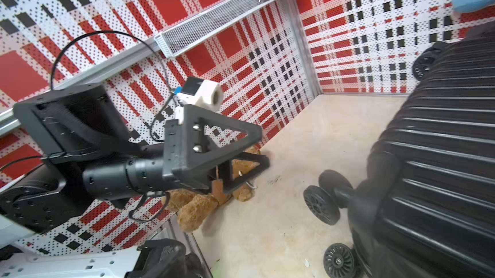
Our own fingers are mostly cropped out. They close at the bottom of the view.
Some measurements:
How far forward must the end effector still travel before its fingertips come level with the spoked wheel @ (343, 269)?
13.3 cm or so.
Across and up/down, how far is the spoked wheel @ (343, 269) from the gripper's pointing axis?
Move the gripper 10.4 cm to the right and 19.3 cm down.
